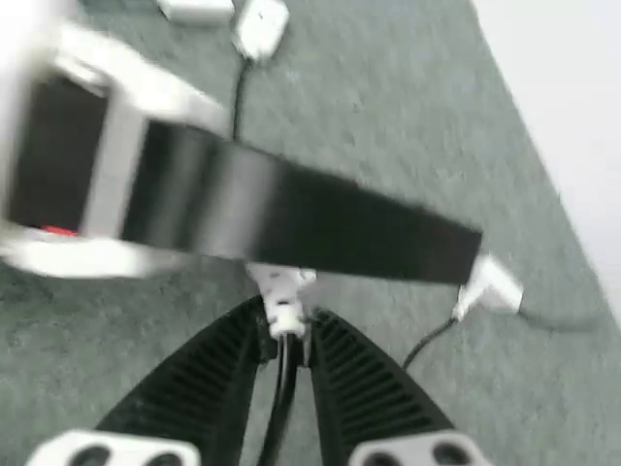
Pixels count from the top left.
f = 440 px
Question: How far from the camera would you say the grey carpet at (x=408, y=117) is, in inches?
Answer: 16.0 inches.

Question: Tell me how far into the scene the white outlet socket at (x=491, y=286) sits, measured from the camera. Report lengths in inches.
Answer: 14.4 inches.

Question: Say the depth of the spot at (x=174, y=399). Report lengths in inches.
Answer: 3.4 inches.

